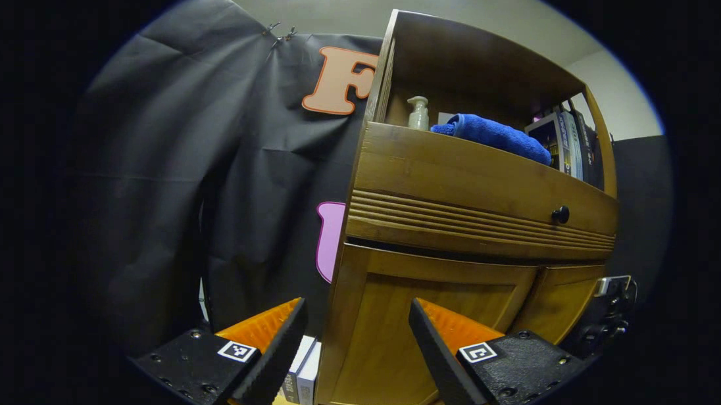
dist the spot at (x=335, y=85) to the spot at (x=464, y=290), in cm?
70.4 centimeters
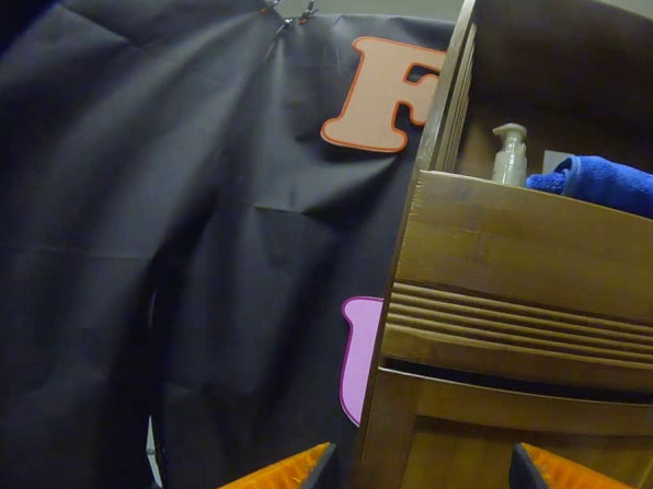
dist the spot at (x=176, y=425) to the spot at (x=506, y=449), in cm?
56.9 centimeters
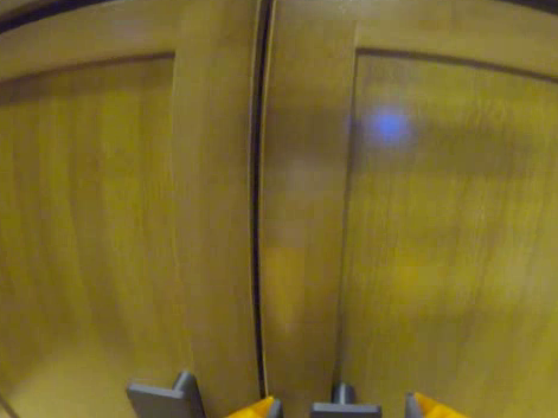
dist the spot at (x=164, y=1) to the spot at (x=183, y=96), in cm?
4.4 centimeters
